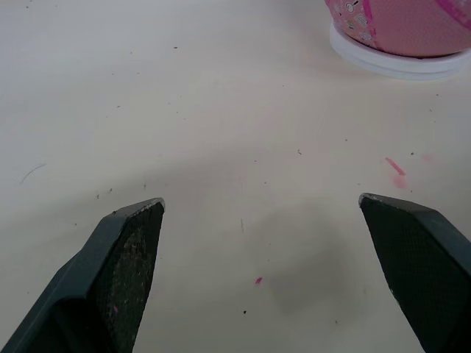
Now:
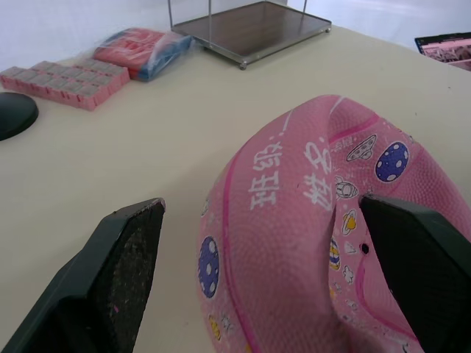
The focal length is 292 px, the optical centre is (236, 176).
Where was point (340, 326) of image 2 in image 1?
out of view
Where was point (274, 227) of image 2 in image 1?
moved
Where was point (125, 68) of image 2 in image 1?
out of view
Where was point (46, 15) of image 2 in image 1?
out of view
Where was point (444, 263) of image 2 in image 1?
on the gripper
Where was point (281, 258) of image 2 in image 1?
moved
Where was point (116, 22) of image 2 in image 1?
out of view
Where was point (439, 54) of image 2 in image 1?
out of view
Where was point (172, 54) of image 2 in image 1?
out of view
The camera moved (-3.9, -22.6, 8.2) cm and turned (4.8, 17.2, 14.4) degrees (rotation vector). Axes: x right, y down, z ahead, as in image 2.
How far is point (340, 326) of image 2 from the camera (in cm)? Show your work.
Match in image 1: out of view, so can't triangulate
Depth by eye: about 6.7 cm
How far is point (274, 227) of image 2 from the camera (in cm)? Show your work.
Match in image 1: it moved, so can't triangulate
Depth by eye: about 7.5 cm
